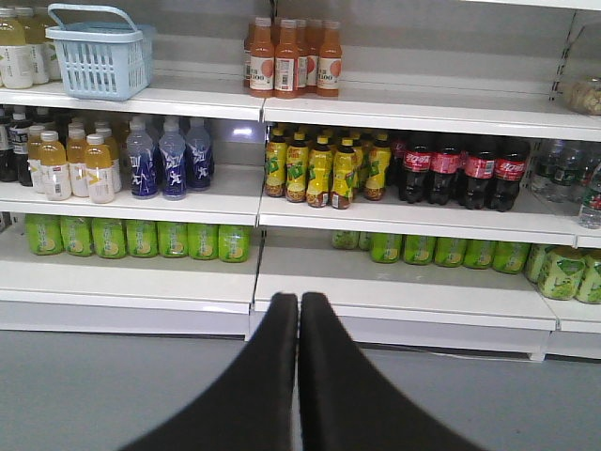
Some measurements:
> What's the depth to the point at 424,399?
1.22 m
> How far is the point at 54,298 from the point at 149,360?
0.32 m
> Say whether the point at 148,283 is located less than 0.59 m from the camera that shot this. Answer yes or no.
No
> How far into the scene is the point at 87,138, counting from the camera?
1.22 m
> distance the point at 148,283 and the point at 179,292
0.11 m
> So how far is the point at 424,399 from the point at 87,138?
1.11 m
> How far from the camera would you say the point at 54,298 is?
1.32 m
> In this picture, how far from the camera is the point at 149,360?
1.32 m
